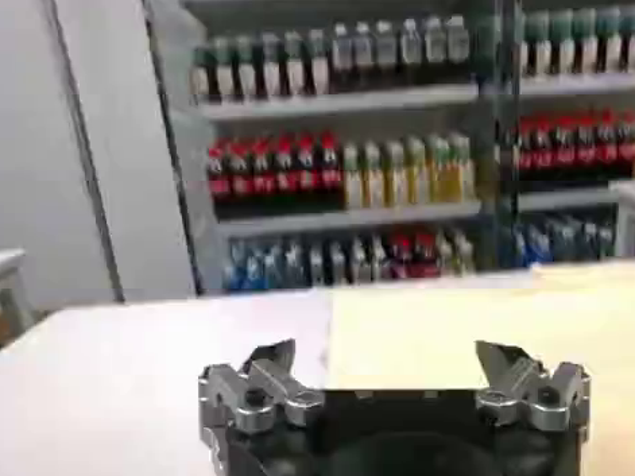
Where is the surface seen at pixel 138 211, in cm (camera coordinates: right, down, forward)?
(-81.7, -12.4, 213.5)

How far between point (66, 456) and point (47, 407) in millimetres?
98

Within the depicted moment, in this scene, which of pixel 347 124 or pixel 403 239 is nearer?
pixel 403 239

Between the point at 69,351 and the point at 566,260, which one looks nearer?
the point at 69,351

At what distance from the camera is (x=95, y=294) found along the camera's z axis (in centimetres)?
224.2

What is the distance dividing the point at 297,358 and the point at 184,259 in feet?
5.85

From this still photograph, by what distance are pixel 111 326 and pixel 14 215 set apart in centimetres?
188.7

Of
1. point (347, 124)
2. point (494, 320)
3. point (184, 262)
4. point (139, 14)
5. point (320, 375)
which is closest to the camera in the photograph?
point (320, 375)

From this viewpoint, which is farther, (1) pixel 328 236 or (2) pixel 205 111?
(1) pixel 328 236

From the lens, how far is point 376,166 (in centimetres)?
141.9

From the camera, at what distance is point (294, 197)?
4.800 feet

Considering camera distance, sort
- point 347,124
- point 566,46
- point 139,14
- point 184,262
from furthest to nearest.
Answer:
1. point 184,262
2. point 139,14
3. point 347,124
4. point 566,46

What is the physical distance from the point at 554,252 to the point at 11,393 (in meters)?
1.46

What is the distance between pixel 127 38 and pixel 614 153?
6.363ft

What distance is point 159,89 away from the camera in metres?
1.28

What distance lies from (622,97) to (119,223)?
2.20 metres

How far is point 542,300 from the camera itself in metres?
0.58

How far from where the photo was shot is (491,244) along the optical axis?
1389 millimetres

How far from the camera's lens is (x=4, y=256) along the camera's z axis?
3.618 ft

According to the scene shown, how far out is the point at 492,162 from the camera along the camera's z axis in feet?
4.26

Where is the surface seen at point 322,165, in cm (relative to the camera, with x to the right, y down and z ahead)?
(2.1, -23.1, 142.5)

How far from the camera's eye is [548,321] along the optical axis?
52.9 cm

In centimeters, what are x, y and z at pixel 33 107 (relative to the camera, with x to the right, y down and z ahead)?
(-122.1, -56.5, 204.4)
